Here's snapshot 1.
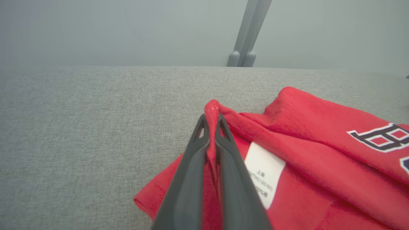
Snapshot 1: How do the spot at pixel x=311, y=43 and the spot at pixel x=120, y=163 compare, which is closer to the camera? The spot at pixel x=120, y=163 is closer.
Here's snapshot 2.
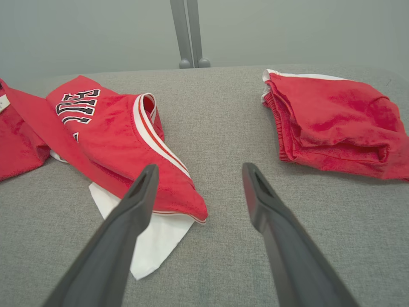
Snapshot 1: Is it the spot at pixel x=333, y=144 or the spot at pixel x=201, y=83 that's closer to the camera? Should be the spot at pixel x=333, y=144.
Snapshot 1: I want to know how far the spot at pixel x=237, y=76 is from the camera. Maybe 26.0cm.
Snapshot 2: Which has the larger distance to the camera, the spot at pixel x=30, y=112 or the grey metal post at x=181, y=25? The grey metal post at x=181, y=25 is further away.
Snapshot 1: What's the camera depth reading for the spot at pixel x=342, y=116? That's 15.3cm.
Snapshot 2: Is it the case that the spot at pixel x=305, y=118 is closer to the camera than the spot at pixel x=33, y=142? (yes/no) Yes
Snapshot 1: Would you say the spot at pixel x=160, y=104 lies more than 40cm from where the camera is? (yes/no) No
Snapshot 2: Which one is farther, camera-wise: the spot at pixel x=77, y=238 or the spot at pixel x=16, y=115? I think the spot at pixel x=16, y=115.
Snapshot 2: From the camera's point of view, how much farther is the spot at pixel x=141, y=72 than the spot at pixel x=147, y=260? Something like 23.9cm.
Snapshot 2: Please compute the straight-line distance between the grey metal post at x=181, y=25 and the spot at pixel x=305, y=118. Straight line: 55.3cm.
